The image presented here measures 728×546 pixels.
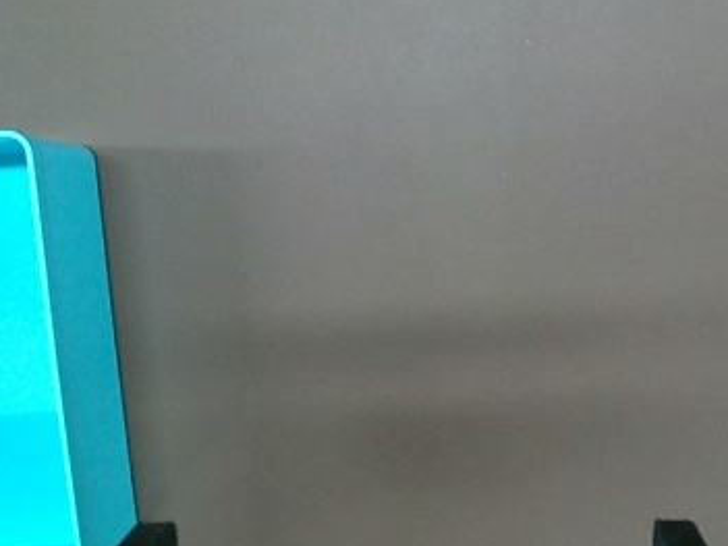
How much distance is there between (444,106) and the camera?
560mm

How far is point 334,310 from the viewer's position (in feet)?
1.958

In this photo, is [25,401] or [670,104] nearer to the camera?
[670,104]

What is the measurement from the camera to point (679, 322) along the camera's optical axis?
22.30 inches

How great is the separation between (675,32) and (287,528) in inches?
18.26

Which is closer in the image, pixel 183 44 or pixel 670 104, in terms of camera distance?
pixel 670 104

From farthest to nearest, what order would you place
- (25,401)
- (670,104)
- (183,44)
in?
1. (25,401)
2. (183,44)
3. (670,104)

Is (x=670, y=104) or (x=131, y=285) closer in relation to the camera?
(x=670, y=104)

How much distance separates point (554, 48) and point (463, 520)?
13.97 inches

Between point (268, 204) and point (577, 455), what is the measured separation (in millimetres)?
294

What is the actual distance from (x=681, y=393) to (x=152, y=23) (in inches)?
18.27

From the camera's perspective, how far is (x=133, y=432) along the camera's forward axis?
24.95 inches

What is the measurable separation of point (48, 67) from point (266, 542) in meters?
0.383

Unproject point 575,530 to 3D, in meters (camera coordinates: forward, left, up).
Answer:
(0.604, -0.161, -0.195)

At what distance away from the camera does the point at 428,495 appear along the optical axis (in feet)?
2.013

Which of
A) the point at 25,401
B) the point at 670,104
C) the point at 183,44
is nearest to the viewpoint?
the point at 670,104

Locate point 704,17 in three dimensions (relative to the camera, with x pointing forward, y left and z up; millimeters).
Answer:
(526, -236, 178)

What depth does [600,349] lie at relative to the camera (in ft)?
1.895

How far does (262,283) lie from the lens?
0.600m

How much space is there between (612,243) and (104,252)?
1.205ft

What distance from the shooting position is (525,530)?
609 mm

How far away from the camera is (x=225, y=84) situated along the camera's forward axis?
577mm

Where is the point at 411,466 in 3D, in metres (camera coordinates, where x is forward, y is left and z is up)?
(0.611, -0.037, -0.144)
